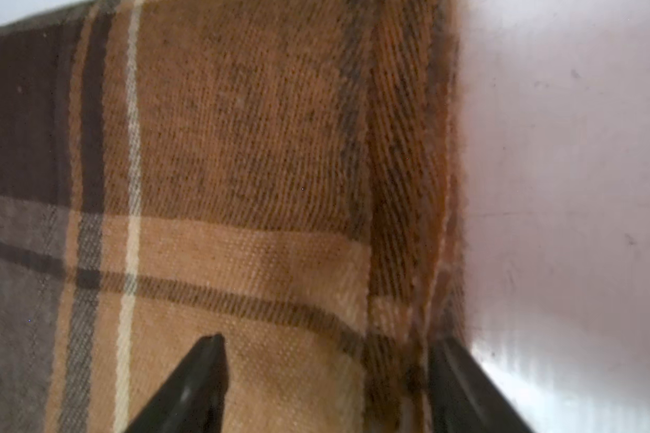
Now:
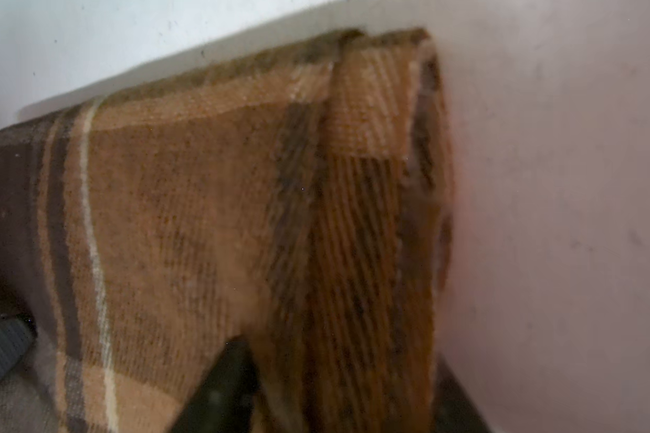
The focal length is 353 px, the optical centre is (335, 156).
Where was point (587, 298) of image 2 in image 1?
[543, 123]
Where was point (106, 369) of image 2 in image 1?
[132, 215]
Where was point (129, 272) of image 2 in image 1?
[176, 120]
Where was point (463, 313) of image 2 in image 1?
[455, 151]
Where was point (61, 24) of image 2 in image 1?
out of view
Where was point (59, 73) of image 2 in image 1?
out of view
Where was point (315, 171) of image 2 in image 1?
out of view
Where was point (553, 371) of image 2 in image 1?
[518, 183]
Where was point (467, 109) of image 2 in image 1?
out of view
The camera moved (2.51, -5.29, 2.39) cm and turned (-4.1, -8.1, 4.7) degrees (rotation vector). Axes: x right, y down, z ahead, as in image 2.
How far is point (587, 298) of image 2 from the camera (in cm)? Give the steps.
Same point in image 1: (543, 123)
Lens distortion: small, but non-square pixels can throw off triangulation
Depth ~ 7.8 cm
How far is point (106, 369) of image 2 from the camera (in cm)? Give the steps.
Same point in image 1: (132, 215)
Lens distortion: small, but non-square pixels can throw off triangulation
Depth ~ 12.8 cm
